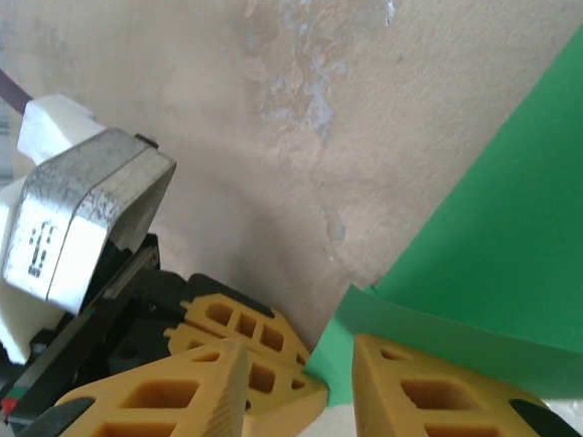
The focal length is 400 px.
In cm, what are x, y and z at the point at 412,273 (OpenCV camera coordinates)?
(3.9, 1.8, 12.7)

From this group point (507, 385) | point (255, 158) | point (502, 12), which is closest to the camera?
point (507, 385)

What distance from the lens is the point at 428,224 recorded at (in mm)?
122

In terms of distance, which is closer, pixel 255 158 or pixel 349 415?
pixel 349 415

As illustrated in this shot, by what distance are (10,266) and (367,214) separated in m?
0.113

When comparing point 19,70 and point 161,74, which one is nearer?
point 161,74

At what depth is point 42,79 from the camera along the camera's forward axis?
398 mm

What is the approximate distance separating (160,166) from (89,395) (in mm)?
73

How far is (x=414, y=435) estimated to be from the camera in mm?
55

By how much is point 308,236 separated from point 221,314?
4.8 centimetres

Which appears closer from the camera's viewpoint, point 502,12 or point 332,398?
point 502,12

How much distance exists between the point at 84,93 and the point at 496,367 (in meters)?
0.350

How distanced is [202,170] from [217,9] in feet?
0.259

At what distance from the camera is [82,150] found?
0.359ft

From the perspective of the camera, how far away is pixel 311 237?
0.162 m

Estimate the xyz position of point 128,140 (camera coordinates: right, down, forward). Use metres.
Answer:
(-0.050, -0.024, 0.123)

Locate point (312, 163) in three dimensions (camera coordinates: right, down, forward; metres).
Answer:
(0.008, -0.022, 0.156)

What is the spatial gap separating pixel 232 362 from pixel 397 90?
96mm

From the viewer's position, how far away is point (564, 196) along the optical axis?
0.311 ft

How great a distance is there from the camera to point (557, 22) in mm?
94

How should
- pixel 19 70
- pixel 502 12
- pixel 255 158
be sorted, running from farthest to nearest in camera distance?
pixel 19 70, pixel 255 158, pixel 502 12

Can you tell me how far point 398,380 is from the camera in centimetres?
7.0

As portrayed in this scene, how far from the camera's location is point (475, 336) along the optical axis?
0.070 metres
